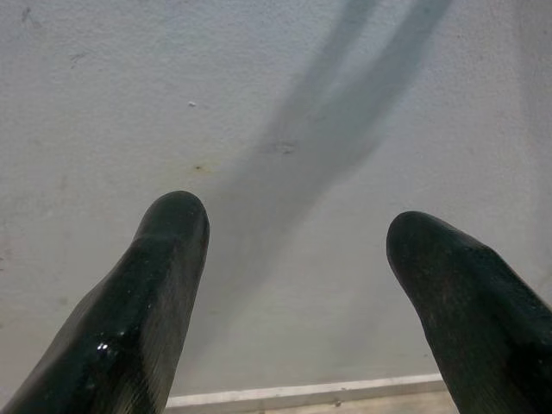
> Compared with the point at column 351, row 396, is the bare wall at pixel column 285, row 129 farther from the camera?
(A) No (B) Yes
A
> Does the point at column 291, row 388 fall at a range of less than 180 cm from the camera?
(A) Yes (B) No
A
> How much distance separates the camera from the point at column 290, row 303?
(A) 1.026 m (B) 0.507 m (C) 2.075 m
B
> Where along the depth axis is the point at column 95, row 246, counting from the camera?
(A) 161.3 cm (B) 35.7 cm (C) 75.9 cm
B
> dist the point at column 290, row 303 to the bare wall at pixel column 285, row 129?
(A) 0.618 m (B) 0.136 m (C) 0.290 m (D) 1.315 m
C
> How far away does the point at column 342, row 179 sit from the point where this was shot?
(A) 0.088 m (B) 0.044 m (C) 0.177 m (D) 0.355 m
D
